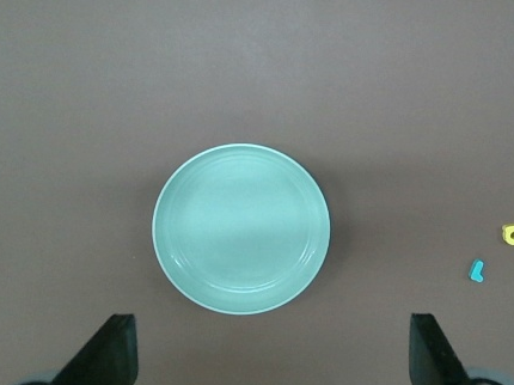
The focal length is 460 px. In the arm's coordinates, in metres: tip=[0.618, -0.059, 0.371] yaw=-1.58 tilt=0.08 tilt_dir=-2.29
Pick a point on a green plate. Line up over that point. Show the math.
Green plate: pixel (240, 227)
Going straight down, the gripper lands at: (274, 159)
Error right in the picture ≈ -0.042 m
Error up in the picture ≈ -0.080 m
Picture right, in the arm's axes = (cos(yaw), sin(yaw)) = (cos(-1.58), sin(-1.58)) = (-0.009, -1.000)
Picture up, in the arm's axes = (-sin(yaw), cos(yaw)) = (1.000, -0.009)
Move = error right * picture right + error up * picture up = -0.042 * (-0.009, -1.000) + (-0.080) * (1.000, -0.009) = (-0.080, 0.043) m
Goal = tip + move = (0.618, -0.059) + (-0.080, 0.043) = (0.538, -0.016) m
Distance to move = sqrt((-0.080)^2 + 0.043^2) = 0.091 m
Lined up already (within 0.02 m)? 0.091 >= 0.02, so no
